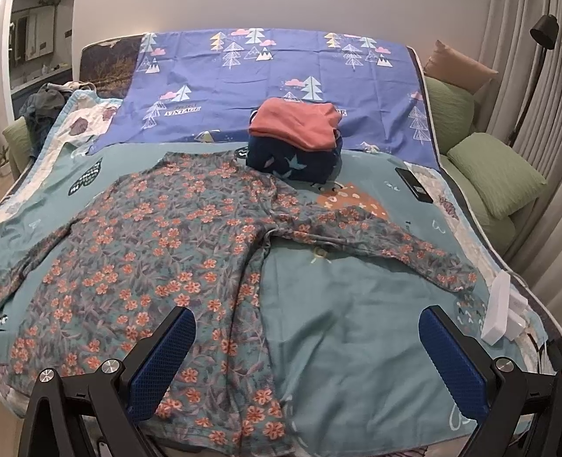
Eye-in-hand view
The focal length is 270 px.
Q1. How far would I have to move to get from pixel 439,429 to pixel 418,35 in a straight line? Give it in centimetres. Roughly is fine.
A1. 187cm

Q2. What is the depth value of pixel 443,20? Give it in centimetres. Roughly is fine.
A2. 109cm

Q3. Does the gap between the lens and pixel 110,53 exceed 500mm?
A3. yes

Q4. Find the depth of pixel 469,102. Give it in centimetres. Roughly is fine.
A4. 119cm

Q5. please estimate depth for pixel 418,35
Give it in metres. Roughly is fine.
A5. 1.20m

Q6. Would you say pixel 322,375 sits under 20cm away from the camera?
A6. no

